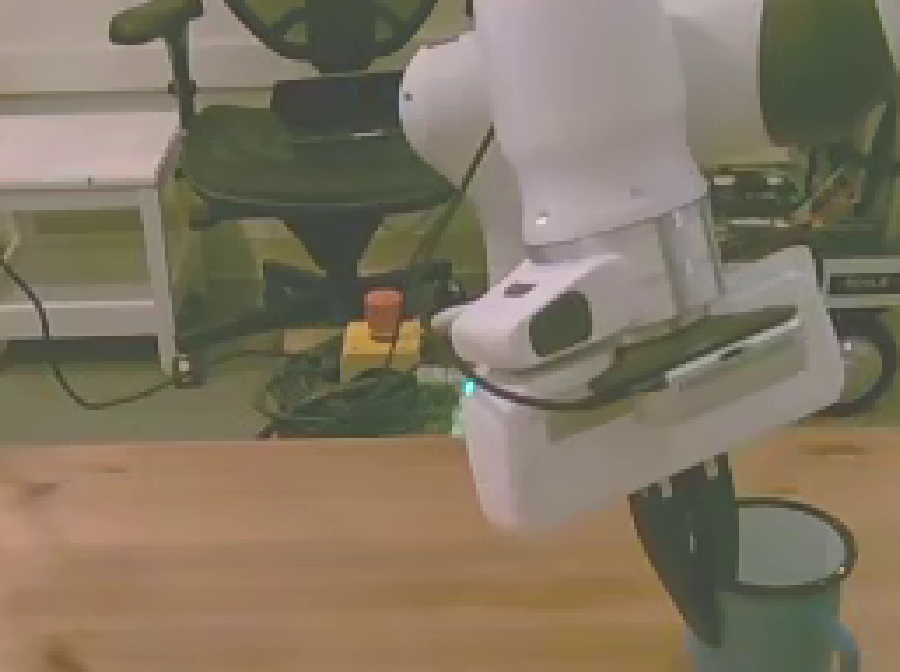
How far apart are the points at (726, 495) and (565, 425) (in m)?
0.103
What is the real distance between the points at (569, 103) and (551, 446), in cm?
15.2
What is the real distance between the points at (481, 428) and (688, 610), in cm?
15.6
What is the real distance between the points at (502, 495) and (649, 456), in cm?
7.9
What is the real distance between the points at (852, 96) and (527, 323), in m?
0.186
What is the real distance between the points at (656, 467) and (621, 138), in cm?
15.7
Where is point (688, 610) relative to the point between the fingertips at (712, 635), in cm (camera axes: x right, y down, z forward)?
-1.6, -1.3, -1.2
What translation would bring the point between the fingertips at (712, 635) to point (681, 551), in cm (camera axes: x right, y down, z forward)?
-2.4, -4.4, -3.0
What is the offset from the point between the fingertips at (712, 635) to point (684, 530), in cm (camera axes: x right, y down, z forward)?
-2.2, -5.4, -3.2
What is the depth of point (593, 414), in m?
0.650
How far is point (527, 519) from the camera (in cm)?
64.5
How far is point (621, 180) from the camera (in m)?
0.606
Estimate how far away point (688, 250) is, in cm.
61.8
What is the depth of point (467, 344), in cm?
64.5
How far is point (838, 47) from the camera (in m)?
0.619
